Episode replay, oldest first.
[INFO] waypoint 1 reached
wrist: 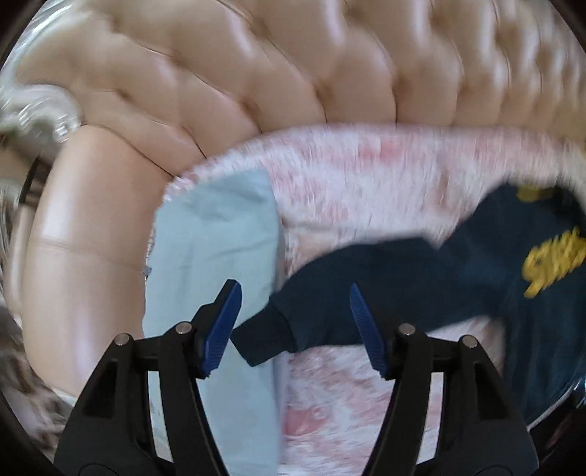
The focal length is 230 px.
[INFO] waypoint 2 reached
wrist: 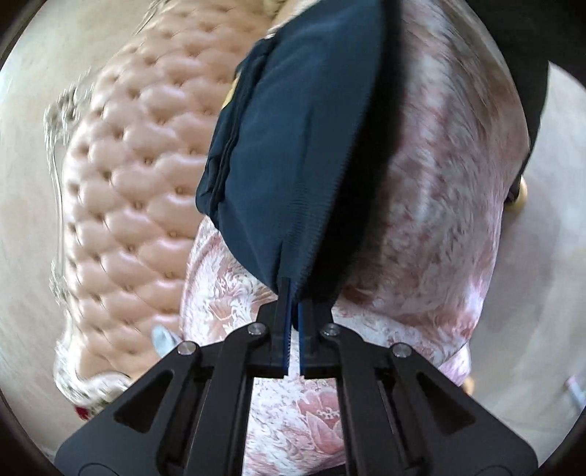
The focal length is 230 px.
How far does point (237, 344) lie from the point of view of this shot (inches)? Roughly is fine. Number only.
3
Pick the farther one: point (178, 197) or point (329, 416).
point (178, 197)
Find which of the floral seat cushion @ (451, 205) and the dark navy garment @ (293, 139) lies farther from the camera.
dark navy garment
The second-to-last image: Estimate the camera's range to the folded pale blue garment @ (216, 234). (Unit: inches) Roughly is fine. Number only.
11
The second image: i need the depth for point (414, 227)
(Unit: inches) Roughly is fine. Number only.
4
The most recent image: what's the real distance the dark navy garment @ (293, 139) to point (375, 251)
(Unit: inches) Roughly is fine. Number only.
4
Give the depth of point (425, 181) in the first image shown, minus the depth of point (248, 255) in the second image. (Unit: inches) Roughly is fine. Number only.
3
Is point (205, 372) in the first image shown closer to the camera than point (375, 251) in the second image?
Yep.
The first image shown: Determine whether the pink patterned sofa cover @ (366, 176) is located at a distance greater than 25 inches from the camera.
Nope.
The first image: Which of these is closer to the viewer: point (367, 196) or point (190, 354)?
point (190, 354)
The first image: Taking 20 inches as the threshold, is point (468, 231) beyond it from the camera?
Nope.
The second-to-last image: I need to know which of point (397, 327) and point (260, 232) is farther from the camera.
point (260, 232)
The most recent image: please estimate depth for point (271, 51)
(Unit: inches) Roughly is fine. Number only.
11
